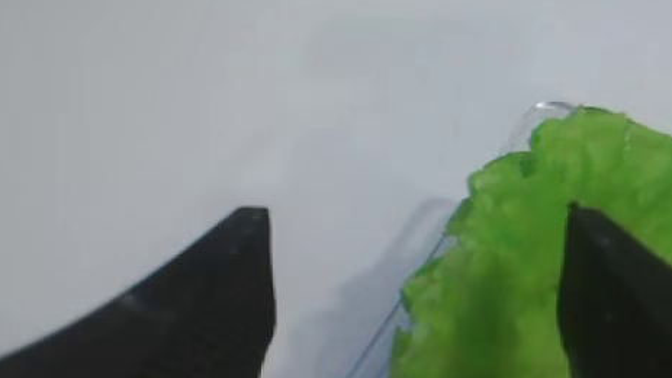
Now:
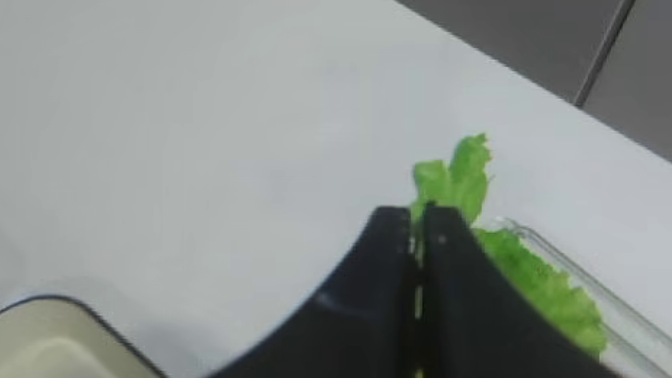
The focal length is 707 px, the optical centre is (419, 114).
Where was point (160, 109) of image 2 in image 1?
[36, 71]
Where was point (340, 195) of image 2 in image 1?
[309, 133]
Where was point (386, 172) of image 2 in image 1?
[372, 87]
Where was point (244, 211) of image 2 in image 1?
[170, 184]
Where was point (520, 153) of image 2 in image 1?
[559, 23]
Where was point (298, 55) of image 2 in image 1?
out of view
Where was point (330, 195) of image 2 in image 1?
[294, 136]
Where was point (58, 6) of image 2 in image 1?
out of view
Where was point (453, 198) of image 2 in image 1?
moved
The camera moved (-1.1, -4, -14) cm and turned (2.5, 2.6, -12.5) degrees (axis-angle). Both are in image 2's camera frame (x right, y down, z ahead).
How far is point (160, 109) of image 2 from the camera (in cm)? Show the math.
Same point in image 1: (36, 71)
Lens distortion: small
Corrected for the turn = (36, 71) rotated by (-2.5, -2.6, 12.5) degrees = (11, 14)
Parallax in x = 11 - 160 = -149 px
Pixels from centre = 11 - 419 = -408 px
Depth = (focal length * move right - pixels from centre * move ahead) / parallax = (707 * (-1.1) - (-408) * (-14)) / (-149) = (-777.7 - 5712) / (-149) = -6489.7 / (-149) = 43.6 cm
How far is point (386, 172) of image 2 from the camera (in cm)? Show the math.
Same point in image 1: (372, 87)
Lens distortion: small
Corrected for the turn = (372, 87) rotated by (-2.5, -2.6, 12.5) degrees = (344, 105)
Parallax in y = 105 - 172 = -67 px
Pixels from centre = 105 - 114 = -9 px
Depth = (focal length * move down - pixels from centre * move ahead) / parallax = (707 * (-4) - (-9) * (-14)) / (-67) = (-2828 - 126) / (-67) = -2954 / (-67) = 44.1 cm
